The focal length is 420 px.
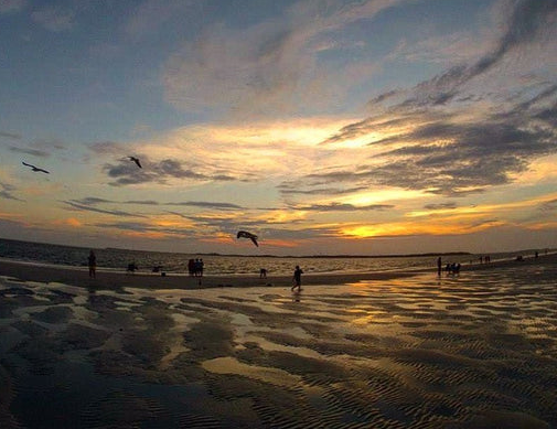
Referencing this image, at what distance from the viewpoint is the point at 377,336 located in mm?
16037

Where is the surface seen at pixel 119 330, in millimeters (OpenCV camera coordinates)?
(-6015, 4394, 16133)

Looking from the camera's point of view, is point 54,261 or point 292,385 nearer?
point 292,385

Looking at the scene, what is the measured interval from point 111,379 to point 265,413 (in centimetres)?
422

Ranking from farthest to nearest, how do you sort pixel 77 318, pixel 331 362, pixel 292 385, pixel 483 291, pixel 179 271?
1. pixel 179 271
2. pixel 483 291
3. pixel 77 318
4. pixel 331 362
5. pixel 292 385

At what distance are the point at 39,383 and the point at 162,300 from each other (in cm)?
1610

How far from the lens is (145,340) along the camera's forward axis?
577 inches

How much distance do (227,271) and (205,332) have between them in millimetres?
60039

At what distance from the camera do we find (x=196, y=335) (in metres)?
15.7

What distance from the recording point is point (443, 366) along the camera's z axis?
11905mm

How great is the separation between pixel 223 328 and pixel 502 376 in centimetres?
1036

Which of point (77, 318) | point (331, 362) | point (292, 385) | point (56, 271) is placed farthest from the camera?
point (56, 271)

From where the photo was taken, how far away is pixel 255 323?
1878 centimetres

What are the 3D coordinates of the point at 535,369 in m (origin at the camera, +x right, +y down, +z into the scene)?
(7.11, 4.31, 11.54)

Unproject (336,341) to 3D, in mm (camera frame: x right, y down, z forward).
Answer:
(2131, 4614, 15290)

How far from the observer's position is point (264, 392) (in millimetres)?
9624

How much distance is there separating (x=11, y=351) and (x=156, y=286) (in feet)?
74.8

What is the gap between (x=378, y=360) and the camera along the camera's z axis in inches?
497

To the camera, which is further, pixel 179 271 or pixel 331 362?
pixel 179 271

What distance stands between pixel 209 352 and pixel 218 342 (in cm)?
142

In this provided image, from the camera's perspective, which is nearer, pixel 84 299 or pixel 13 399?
pixel 13 399

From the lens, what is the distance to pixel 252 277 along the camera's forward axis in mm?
55434

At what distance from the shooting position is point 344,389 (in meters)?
9.86
